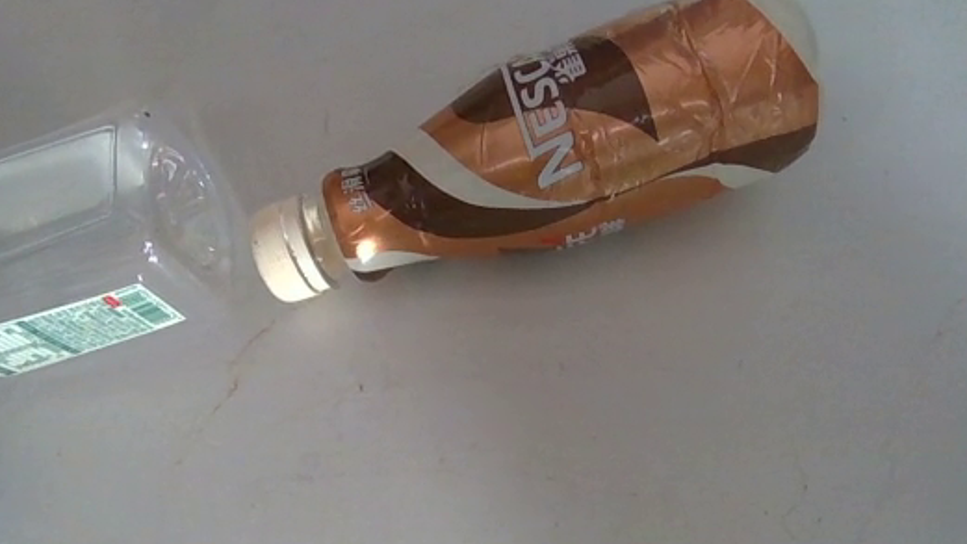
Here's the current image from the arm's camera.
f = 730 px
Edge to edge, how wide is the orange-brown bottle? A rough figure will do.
~5 centimeters
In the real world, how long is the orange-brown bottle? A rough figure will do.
~16 centimeters
